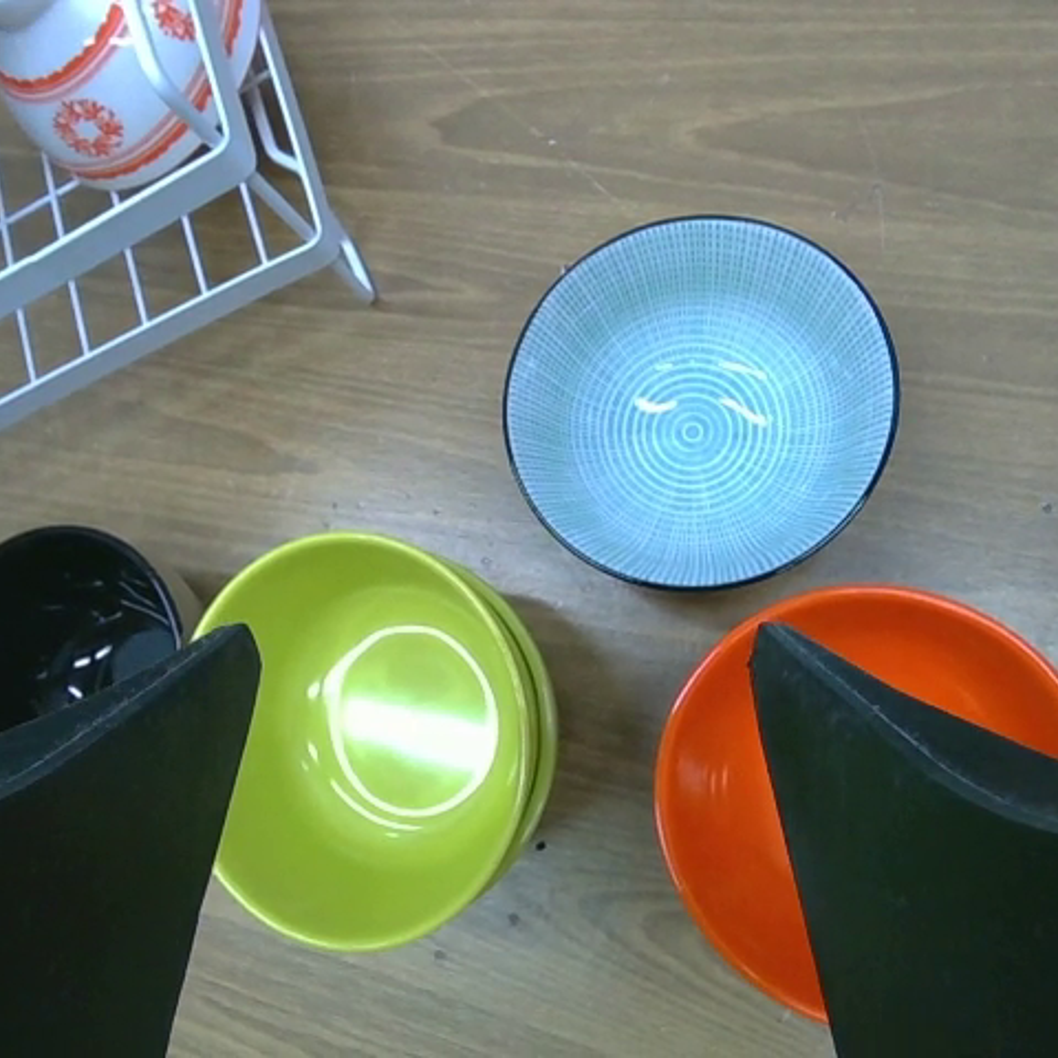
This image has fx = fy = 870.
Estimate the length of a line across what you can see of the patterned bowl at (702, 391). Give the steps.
True size ≈ 11.1 cm
Edge pixels: (505, 402), (898, 402)
Apparent size = 898 - 505 = 393 px
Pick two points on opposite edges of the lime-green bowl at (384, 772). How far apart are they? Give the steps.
True size ≈ 11.0 cm
Edge pixels: (355, 534), (389, 947)
Apparent size = √((389 - 355)² + (947 - 534)²) = 414 px
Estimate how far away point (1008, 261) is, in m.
0.29
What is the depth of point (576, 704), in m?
0.30
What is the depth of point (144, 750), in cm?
10.8
